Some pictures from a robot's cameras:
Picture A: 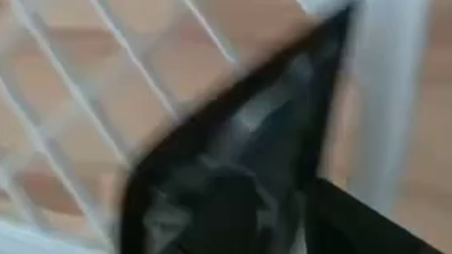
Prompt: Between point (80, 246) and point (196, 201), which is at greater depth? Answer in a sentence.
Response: For point (80, 246) versus point (196, 201), the deeper object is point (80, 246).

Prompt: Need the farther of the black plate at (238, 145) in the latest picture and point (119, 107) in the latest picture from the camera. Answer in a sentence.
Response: Of the black plate at (238, 145) in the latest picture and point (119, 107) in the latest picture, the more remote from the camera is point (119, 107) in the latest picture.

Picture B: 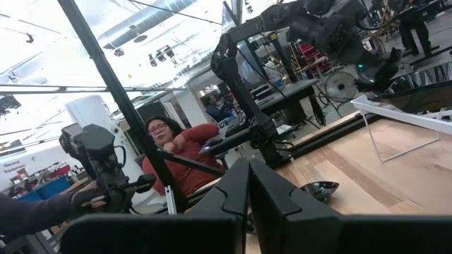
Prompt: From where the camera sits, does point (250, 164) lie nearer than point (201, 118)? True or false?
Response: True.

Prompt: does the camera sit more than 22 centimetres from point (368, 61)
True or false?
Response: True.

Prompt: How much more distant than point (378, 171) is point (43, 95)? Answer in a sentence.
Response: Measured from the camera, point (43, 95) sits behind point (378, 171) by 296 centimetres.

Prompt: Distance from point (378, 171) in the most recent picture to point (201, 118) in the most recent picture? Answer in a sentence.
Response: The estimated distance from point (378, 171) in the most recent picture to point (201, 118) in the most recent picture is 434 centimetres.

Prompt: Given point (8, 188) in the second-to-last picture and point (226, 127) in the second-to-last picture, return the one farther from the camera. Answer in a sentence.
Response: As for point (8, 188) in the second-to-last picture and point (226, 127) in the second-to-last picture, the farther away is point (8, 188) in the second-to-last picture.

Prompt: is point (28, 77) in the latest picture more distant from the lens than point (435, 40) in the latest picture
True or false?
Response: False.

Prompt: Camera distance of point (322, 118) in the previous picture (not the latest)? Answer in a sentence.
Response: The camera sees point (322, 118) in the previous picture (not the latest) at a depth of 12 centimetres.

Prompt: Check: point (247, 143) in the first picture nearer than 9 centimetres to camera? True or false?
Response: False.

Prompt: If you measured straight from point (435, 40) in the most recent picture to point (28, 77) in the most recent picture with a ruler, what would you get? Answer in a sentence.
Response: The distance separating point (435, 40) in the most recent picture and point (28, 77) in the most recent picture is roughly 647 centimetres.

